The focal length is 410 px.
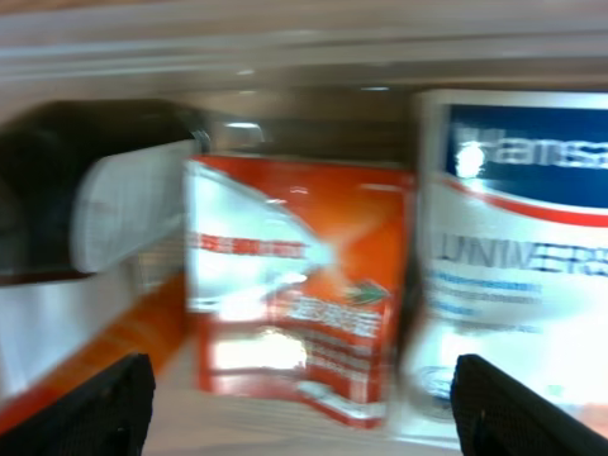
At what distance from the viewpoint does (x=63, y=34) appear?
162 mm

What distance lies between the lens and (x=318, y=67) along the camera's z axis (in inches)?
5.68

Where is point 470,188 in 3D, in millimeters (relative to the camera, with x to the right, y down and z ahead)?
(40, -10, 99)

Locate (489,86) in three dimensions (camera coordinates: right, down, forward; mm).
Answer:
(60, -46, 134)

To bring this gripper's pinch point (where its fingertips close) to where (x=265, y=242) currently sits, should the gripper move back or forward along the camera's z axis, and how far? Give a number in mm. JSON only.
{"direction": "forward", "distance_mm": 27}

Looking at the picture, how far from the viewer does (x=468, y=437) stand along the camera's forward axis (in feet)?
0.28

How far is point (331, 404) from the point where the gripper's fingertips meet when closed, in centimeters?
4.3

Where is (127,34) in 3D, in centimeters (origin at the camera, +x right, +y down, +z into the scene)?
(-6.8, -7.5, 15.7)

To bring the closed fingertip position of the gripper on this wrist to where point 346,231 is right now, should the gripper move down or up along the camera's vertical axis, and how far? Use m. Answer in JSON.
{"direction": "up", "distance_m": 0.034}

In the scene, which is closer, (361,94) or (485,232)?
(485,232)

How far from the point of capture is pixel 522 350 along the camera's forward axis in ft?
0.35

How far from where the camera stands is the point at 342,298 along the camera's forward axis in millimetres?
121

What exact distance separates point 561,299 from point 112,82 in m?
0.17

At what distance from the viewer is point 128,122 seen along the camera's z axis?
12.2 cm

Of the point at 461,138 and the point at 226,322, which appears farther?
the point at 226,322

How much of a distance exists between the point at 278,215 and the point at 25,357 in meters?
0.20

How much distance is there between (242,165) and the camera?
0.12 meters

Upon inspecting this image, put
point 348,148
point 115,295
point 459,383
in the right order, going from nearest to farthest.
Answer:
point 459,383 < point 348,148 < point 115,295

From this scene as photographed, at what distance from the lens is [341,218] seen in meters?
0.12

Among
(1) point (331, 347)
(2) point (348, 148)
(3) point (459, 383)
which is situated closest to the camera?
(3) point (459, 383)

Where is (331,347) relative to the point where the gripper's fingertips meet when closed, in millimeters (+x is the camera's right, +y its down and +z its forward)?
(10, 2, 31)

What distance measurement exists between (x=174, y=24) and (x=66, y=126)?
2.74 inches

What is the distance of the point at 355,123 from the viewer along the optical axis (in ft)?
0.48

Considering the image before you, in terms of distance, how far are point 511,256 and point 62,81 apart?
0.590 ft

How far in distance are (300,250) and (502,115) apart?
2.43 inches

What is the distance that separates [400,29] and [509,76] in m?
0.04

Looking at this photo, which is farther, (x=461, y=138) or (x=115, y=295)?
(x=115, y=295)
